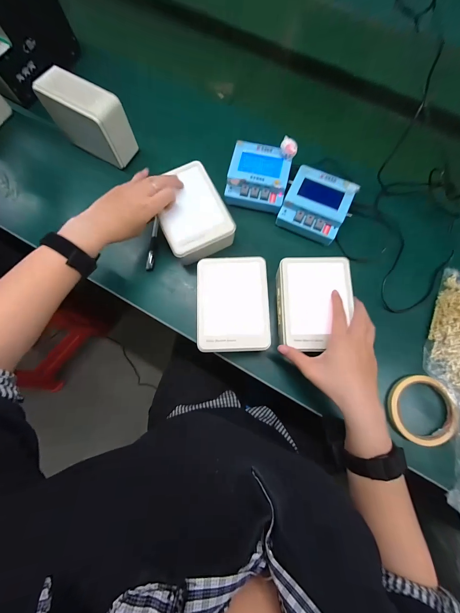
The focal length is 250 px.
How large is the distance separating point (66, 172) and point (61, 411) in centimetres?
92.8

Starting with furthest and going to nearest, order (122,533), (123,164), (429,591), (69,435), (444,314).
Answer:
(69,435) → (123,164) → (444,314) → (429,591) → (122,533)

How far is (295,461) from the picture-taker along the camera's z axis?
27.2 cm

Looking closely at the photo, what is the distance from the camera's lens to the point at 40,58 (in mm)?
495

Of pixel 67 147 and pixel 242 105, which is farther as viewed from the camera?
pixel 242 105

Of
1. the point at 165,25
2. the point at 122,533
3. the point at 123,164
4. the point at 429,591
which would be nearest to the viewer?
the point at 122,533

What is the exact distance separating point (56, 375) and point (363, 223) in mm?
1147

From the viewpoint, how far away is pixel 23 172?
49.9 cm

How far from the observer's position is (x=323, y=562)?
22.7 centimetres

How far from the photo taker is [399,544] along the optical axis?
0.279 m

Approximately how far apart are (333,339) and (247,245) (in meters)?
0.215

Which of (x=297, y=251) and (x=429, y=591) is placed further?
(x=297, y=251)

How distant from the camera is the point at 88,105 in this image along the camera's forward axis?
395 mm

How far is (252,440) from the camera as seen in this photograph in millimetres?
291

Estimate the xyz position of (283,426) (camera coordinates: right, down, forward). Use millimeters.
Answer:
(107, 241, 505)

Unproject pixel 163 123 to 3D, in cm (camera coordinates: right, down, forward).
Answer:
(-15.6, -43.2, 59.4)

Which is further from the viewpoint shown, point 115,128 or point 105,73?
point 105,73

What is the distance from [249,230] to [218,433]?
32.4cm

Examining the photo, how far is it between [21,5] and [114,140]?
0.295 m

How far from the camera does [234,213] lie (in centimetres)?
45.6

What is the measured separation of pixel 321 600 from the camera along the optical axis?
21.4 centimetres

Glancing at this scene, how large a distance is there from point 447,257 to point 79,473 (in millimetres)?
573

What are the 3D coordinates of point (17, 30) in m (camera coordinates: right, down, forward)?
(-0.380, -0.495, 0.452)
